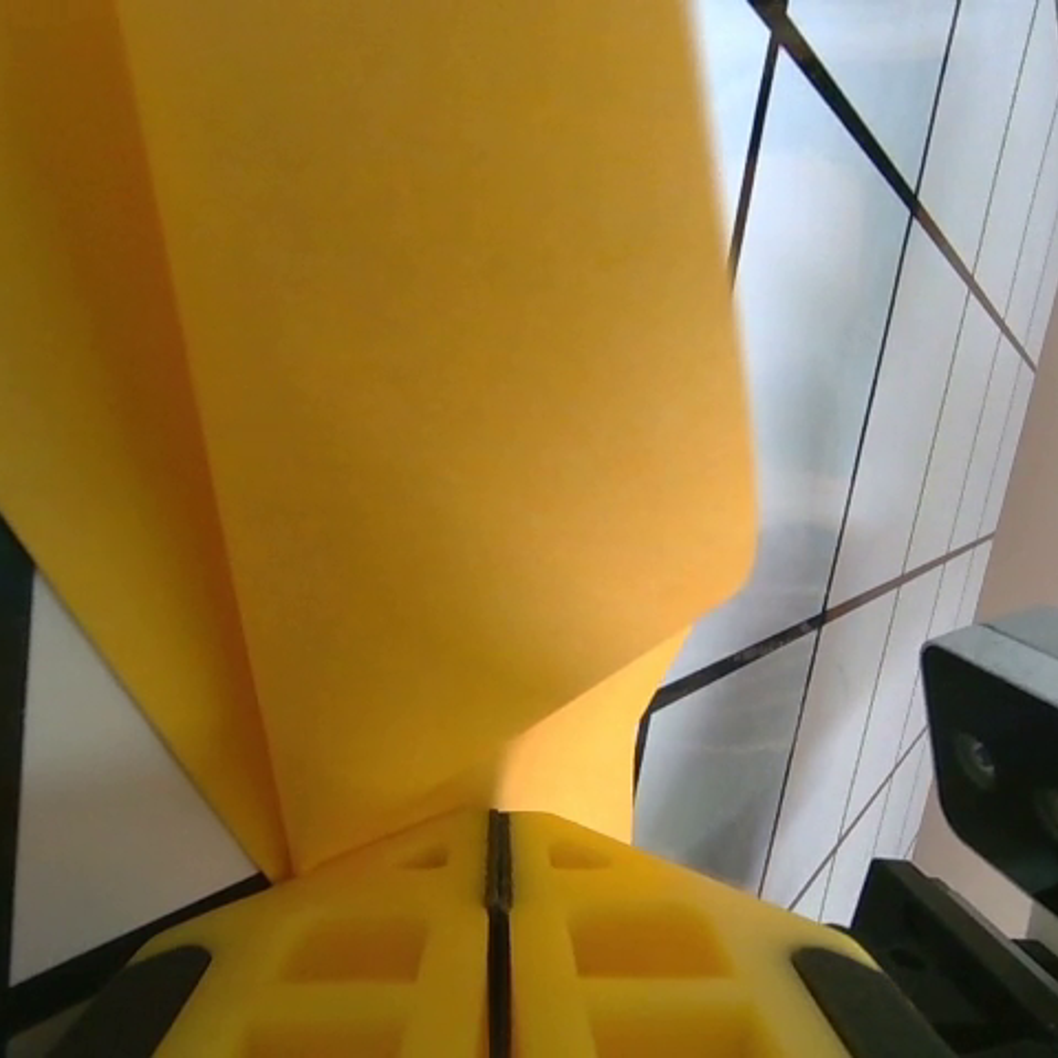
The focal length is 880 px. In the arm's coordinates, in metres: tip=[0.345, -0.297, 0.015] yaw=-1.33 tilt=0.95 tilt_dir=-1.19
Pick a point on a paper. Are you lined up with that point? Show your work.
Paper: pixel (402, 397)
Spot straight below the gripper: (448, 827)
Error right in the image: about -0.012 m
Error up in the image: about 0.050 m
Image right, in the arm's axes = (cos(yaw), sin(yaw)) = (cos(-1.33), sin(-1.33)) = (0.238, -0.971)
Image up, in the arm's axes = (-sin(yaw), cos(yaw)) = (0.971, 0.238)
Move = error right * image right + error up * image up = -0.012 * (0.238, -0.971) + 0.050 * (0.971, 0.238) = (0.046, 0.024) m
Target = tip + move = (0.345, -0.297) + (0.046, 0.024) = (0.391, -0.273) m
Length of the move = sqrt(0.046^2 + 0.024^2) = 0.052 m
Lined up (within 0.02 m)? 0.052 >= 0.02, so no
